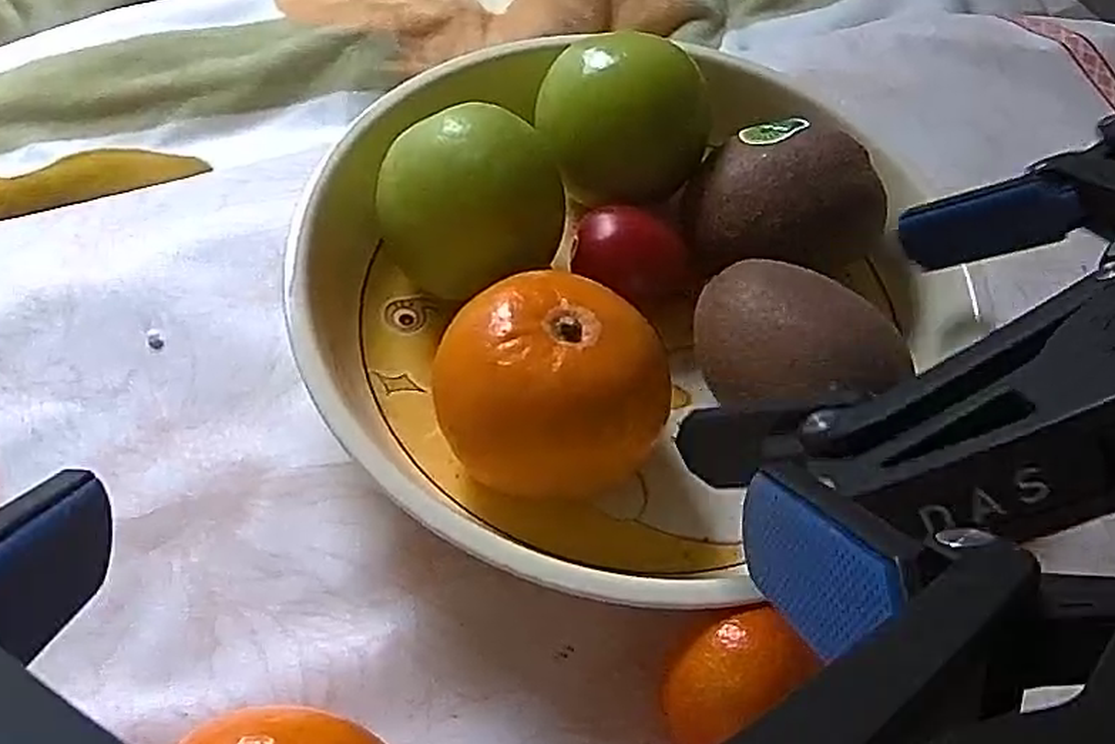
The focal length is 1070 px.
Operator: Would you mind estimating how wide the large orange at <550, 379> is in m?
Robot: 0.059 metres
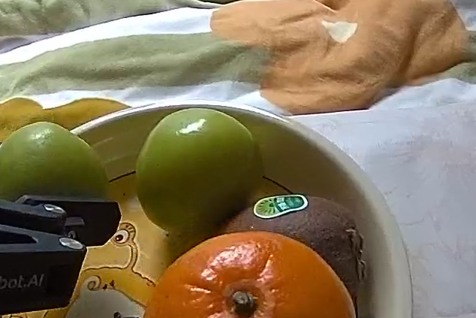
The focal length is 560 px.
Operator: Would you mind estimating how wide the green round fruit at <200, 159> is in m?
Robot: 0.054 metres
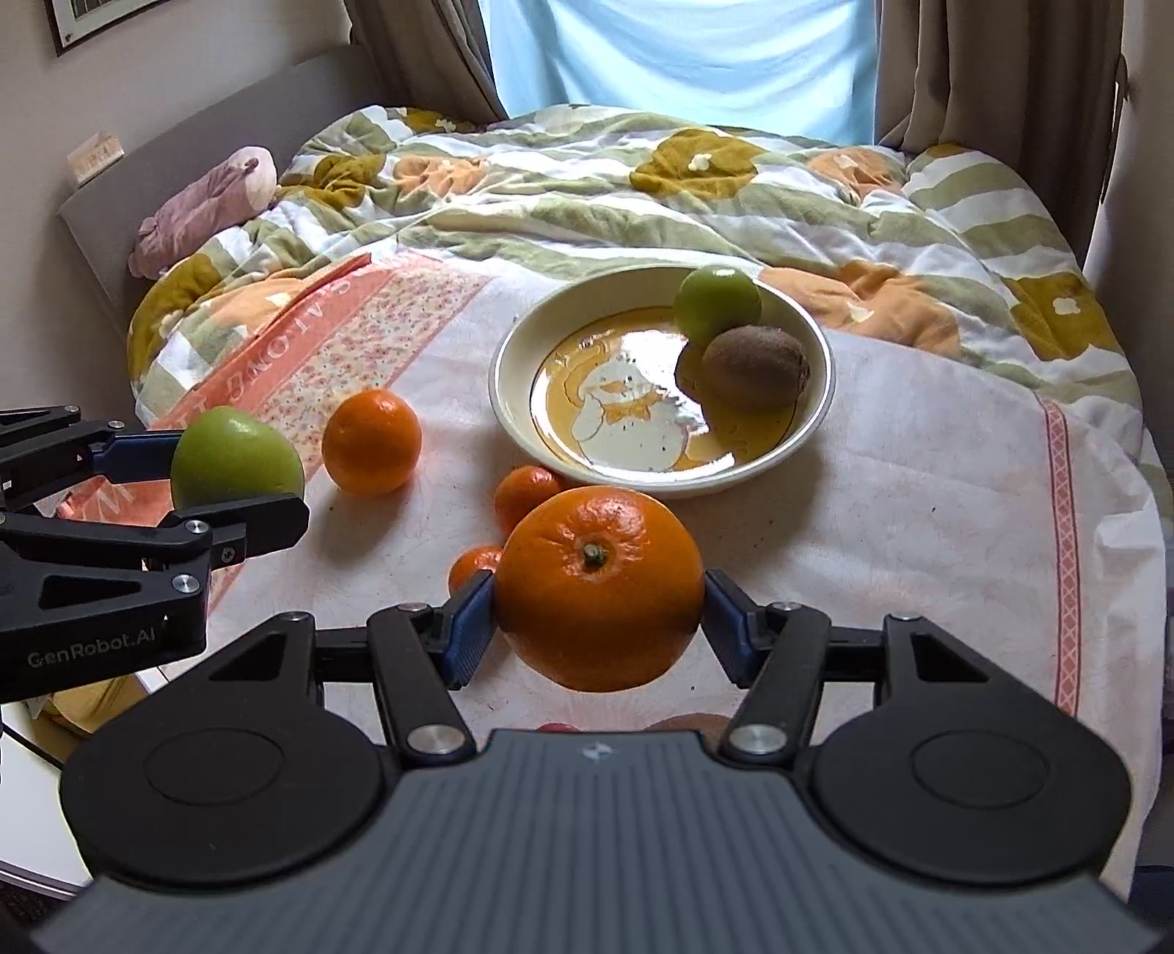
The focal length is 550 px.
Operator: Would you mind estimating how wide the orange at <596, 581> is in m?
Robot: 0.049 metres
